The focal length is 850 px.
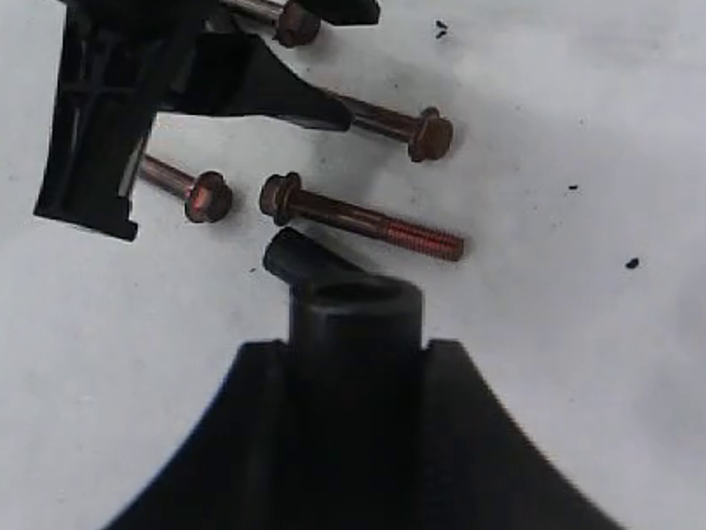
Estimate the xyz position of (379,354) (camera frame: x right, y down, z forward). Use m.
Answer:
(0.003, 0.011, 0.108)

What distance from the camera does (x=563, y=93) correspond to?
0.992ft

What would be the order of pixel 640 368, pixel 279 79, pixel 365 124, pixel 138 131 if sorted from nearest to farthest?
pixel 138 131, pixel 279 79, pixel 640 368, pixel 365 124

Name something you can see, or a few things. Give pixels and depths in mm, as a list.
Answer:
- black cylindrical sleeve (351,441): 108 mm

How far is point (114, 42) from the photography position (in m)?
0.21

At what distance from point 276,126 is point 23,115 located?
0.12 metres

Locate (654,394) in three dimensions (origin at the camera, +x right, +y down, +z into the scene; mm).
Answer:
(93, 40, 271)

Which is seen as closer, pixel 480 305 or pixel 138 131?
pixel 138 131

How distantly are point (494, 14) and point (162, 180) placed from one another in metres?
0.14

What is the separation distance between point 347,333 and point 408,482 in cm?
2.1

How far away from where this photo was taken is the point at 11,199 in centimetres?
35.1

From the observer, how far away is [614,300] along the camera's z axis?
281 mm

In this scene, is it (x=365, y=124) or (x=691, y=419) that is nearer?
(x=691, y=419)

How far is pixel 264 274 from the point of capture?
0.31 meters

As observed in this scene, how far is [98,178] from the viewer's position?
208 millimetres

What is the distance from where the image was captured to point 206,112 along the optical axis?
227 millimetres

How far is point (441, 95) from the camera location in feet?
1.03

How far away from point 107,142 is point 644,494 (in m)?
0.19
